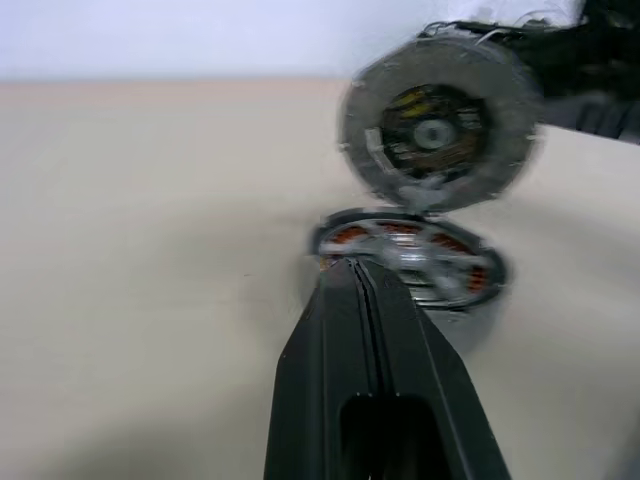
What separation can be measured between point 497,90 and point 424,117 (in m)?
0.029

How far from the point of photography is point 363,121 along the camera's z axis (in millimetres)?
168

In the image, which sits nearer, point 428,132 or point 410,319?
point 410,319

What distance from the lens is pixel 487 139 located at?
0.156 m

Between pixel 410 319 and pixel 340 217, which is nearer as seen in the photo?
pixel 410 319

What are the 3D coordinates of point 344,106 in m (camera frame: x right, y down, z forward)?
(0.011, -0.058, 0.170)

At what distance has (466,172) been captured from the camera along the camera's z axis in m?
0.168

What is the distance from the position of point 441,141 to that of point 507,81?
0.033 metres

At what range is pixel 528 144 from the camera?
15.3 cm

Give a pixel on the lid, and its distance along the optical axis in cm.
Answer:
[440, 120], 15.9 cm

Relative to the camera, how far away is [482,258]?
18.1 cm

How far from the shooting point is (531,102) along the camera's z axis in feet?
0.476

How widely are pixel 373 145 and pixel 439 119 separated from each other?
0.097 ft

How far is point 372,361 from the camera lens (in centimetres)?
6.2

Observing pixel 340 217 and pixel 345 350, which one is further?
pixel 340 217

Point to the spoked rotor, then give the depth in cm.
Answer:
[410,255], 17.9 cm

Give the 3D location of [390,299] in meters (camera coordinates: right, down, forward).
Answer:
(0.014, 0.011, 0.074)

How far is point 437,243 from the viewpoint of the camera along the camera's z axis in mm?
187

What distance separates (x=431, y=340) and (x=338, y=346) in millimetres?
16
